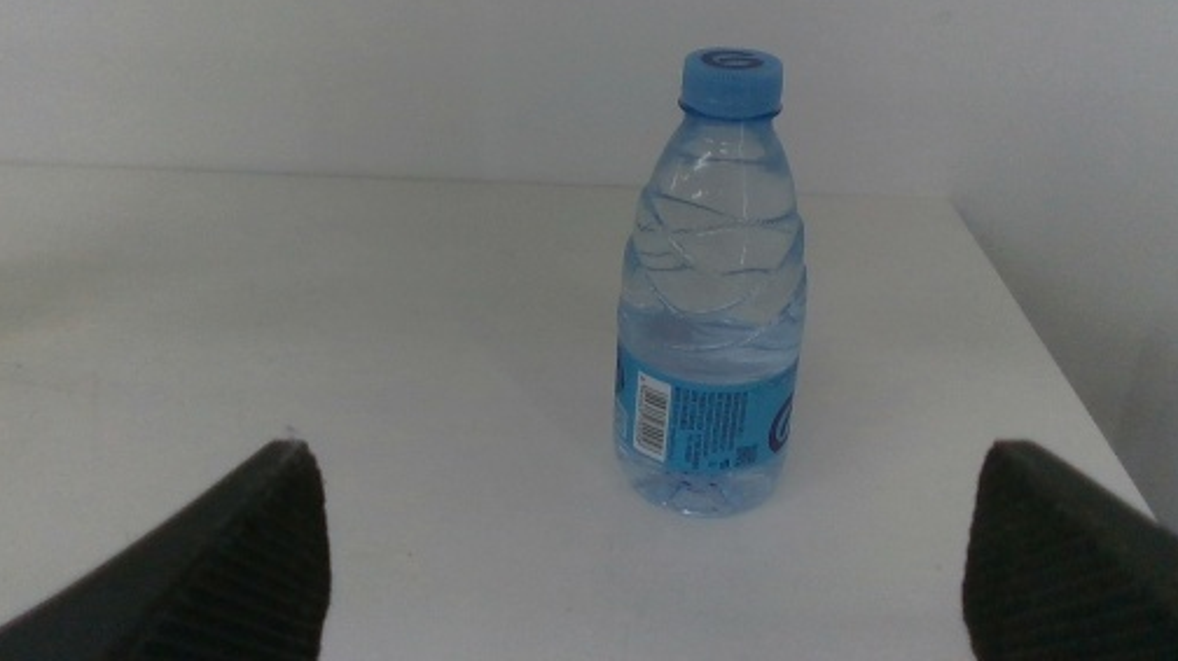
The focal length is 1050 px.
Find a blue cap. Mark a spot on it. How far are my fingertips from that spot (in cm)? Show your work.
Where the fingertips would meet: at (644, 531), depth ≈ 11.9 cm
Blue cap: at (730, 75), depth ≈ 32.6 cm
Forward = object depth - fingertip depth = 32.6 - 11.9 = 20.7 cm
Right of the fingertips ≈ 3.9 cm
Down from the fingertips ≈ -8.5 cm
Total distance = sqrt(forward^2 + right^2 + down^2) = sqrt(20.7^2 + 3.9^2 + (-8.5)^2) = 22.7 cm
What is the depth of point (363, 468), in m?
0.399
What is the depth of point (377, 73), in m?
0.612
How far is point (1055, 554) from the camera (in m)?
0.099
